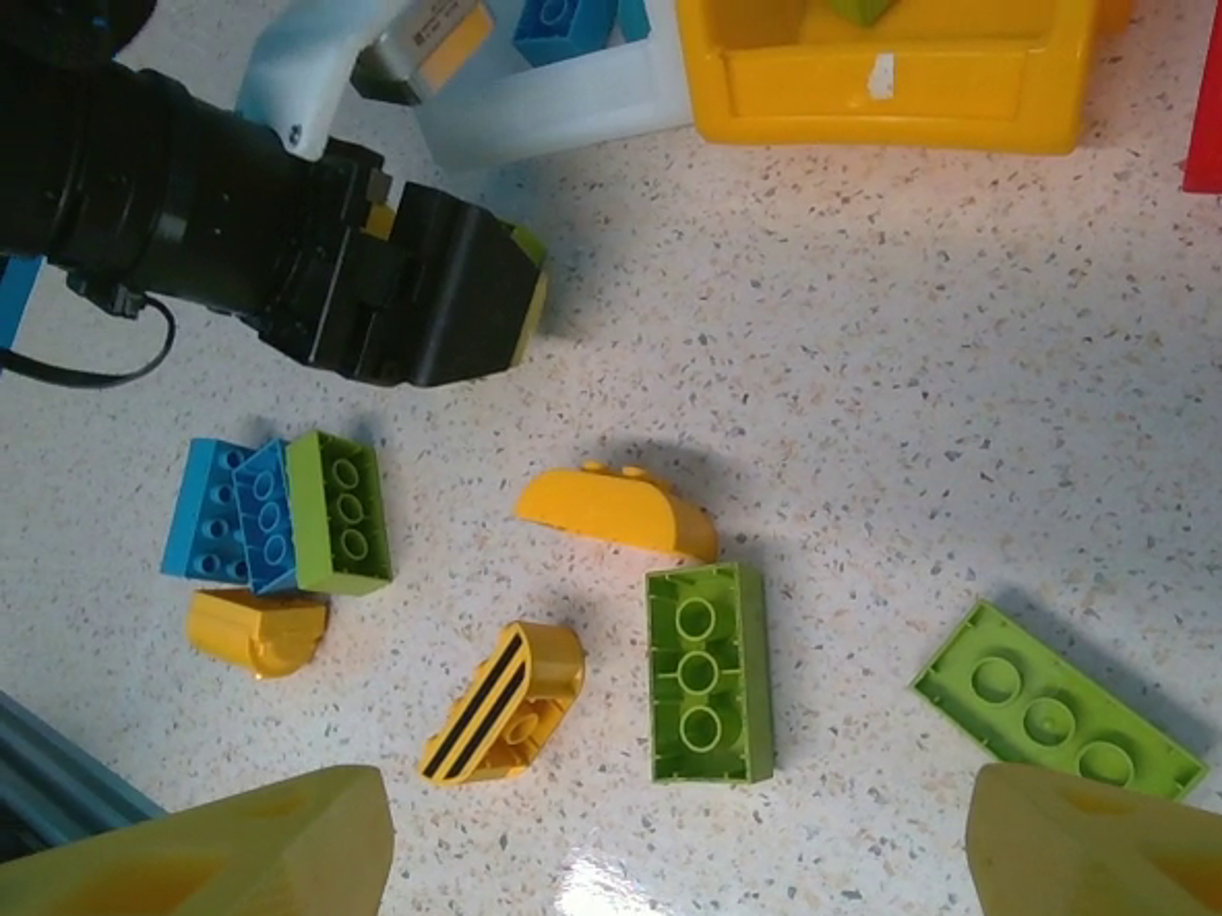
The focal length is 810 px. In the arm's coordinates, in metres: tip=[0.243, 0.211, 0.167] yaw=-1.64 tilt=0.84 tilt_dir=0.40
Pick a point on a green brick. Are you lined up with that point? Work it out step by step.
Green brick: at (710, 683)
Going straight down, the gripper lands at: (928, 756)
Error right in the picture ≈ -0.062 m
Error up in the picture ≈ 0.022 m
Picture right, in the arm's axes = (cos(yaw), sin(yaw)) = (cos(-1.64), sin(-1.64)) = (-0.069, -0.998)
Picture up, in the arm's axes = (-sin(yaw), cos(yaw)) = (0.998, -0.069)
Move = error right * picture right + error up * picture up = -0.062 * (-0.069, -0.998) + 0.022 * (0.998, -0.069) = (0.026, 0.060) m
Target = tip + move = (0.243, 0.211) + (0.026, 0.060) = (0.269, 0.271) m
Length of the move = sqrt(0.026^2 + 0.060^2) = 0.065 m
Lined up (within 0.02 m)? 0.065 >= 0.02, so no
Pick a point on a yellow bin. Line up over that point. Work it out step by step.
Yellow bin: at (948, 73)
Going straight down, the gripper lands at: (928, 756)
Error right in the picture ≈ 0.030 m
Error up in the picture ≈ 0.183 m
Picture right, in the arm's axes = (cos(yaw), sin(yaw)) = (cos(-1.64), sin(-1.64)) = (-0.069, -0.998)
Picture up, in the arm's axes = (-sin(yaw), cos(yaw)) = (0.998, -0.069)
Move = error right * picture right + error up * picture up = 0.030 * (-0.069, -0.998) + 0.183 * (0.998, -0.069) = (0.181, -0.043) m
Target = tip + move = (0.243, 0.211) + (0.181, -0.043) = (0.424, 0.168) m
Length of the move = sqrt(0.181^2 + (-0.043)^2) = 0.186 m
Already lined up (within 0.02 m)? 0.186 >= 0.02, so no
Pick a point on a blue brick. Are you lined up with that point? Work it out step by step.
Blue brick: at (203, 546)
Going straight down, the gripper lands at: (928, 756)
Error right in the picture ≈ -0.300 m
Error up in the picture ≈ 0.087 m
Picture right, in the arm's axes = (cos(yaw), sin(yaw)) = (cos(-1.64), sin(-1.64)) = (-0.069, -0.998)
Picture up, in the arm's axes = (-sin(yaw), cos(yaw)) = (0.998, -0.069)
Move = error right * picture right + error up * picture up = -0.300 * (-0.069, -0.998) + 0.087 * (0.998, -0.069) = (0.108, 0.293) m
Target = tip + move = (0.243, 0.211) + (0.108, 0.293) = (0.351, 0.504) m
Length of the move = sqrt(0.108^2 + 0.293^2) = 0.312 m
Lined up (within 0.02 m)? 0.312 >= 0.02, so no
